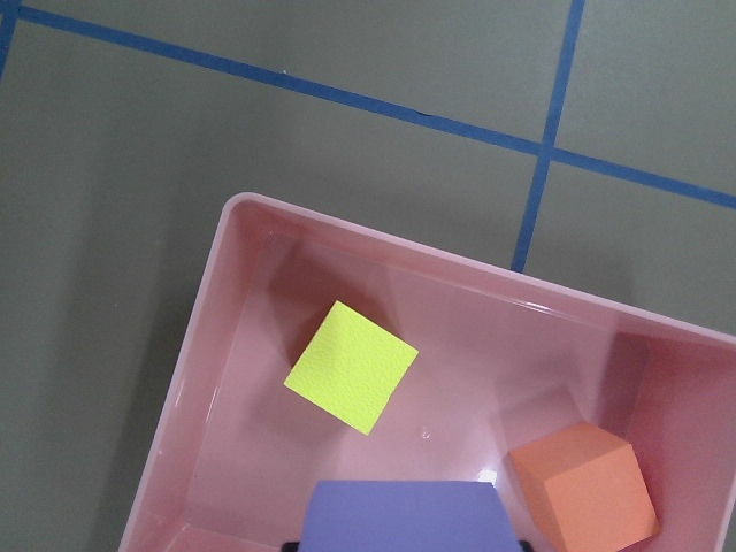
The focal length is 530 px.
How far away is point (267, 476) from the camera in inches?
15.36

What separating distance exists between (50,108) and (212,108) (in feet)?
0.38

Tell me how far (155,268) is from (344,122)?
0.17 m

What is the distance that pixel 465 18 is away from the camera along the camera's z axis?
1.317 feet

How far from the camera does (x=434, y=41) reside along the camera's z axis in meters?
0.40

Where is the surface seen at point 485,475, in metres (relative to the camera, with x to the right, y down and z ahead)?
(0.088, 0.148, 0.400)

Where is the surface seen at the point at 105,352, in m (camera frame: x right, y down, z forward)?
(-0.190, 0.054, 0.386)

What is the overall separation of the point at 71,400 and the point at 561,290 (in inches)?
13.52

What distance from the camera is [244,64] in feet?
1.29

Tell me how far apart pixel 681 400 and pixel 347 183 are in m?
0.28

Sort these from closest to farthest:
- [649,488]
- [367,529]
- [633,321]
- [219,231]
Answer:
[367,529], [219,231], [633,321], [649,488]

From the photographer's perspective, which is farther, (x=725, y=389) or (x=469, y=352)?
(x=469, y=352)

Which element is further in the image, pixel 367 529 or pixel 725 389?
pixel 725 389

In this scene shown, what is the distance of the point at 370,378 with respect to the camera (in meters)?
0.33

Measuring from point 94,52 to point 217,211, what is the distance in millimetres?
145

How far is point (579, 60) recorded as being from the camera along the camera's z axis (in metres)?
0.41

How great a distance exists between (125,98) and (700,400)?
0.45 meters

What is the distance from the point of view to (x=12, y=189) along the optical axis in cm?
38.3

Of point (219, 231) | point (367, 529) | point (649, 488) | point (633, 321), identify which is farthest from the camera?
point (649, 488)

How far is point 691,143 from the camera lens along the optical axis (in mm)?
412

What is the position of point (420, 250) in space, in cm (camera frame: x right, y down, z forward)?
(2.9, -1.6, 29.8)

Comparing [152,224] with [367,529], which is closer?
[367,529]

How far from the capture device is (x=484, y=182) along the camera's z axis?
40.2cm
